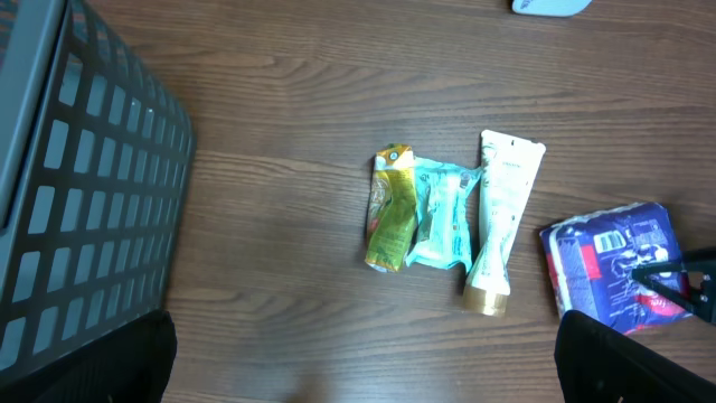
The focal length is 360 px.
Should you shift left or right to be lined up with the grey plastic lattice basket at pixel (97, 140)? left
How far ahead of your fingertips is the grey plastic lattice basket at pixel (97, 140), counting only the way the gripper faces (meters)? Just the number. 0.152
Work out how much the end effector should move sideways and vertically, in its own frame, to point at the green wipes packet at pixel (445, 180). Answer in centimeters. right: 9.5, down: 8.3
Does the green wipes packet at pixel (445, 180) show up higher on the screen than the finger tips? yes
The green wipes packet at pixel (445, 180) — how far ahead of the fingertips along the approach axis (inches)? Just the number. 11.9
